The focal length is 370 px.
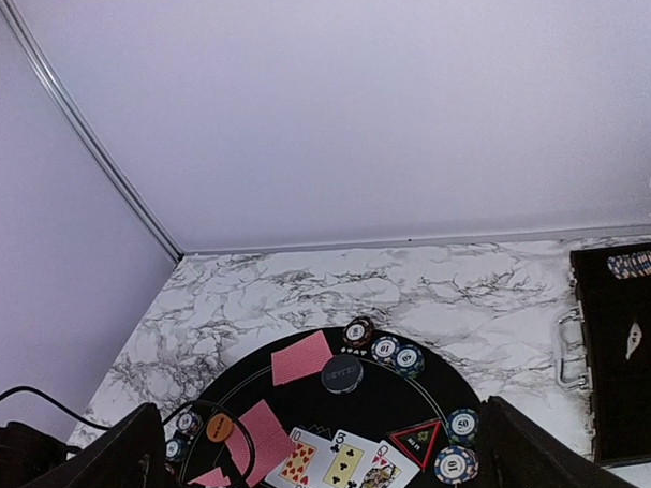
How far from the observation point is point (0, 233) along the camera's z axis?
563 millimetres

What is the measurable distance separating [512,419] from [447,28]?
1.482 ft

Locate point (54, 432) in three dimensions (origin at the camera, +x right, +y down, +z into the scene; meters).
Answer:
(-0.620, 0.436, 0.611)

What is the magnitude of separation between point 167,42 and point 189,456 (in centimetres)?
67.4

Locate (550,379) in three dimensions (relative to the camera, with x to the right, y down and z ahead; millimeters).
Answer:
(274, 164, 371)

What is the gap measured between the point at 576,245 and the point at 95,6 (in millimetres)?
931

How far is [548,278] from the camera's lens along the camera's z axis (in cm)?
47.2

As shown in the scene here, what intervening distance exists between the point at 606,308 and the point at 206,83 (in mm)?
694

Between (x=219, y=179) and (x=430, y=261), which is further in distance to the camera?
(x=219, y=179)

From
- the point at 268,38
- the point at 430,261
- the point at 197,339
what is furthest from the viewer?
the point at 197,339

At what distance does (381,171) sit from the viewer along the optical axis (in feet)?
1.911

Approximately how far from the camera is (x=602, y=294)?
392 mm

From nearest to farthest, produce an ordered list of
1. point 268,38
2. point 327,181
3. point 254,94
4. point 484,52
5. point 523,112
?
1. point 484,52
2. point 523,112
3. point 268,38
4. point 254,94
5. point 327,181

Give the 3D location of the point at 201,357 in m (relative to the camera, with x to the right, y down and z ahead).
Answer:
(-0.230, 0.211, 0.638)

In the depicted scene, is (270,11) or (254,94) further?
(254,94)

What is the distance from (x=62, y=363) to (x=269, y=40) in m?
0.791

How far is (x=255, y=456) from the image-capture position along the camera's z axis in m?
0.448

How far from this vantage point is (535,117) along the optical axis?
1.396 ft

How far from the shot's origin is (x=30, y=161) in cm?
62.7

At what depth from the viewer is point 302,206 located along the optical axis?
0.701m

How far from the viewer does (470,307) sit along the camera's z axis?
50.0 centimetres

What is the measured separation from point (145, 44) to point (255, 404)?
2.084 ft

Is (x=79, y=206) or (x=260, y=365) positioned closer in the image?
(x=260, y=365)
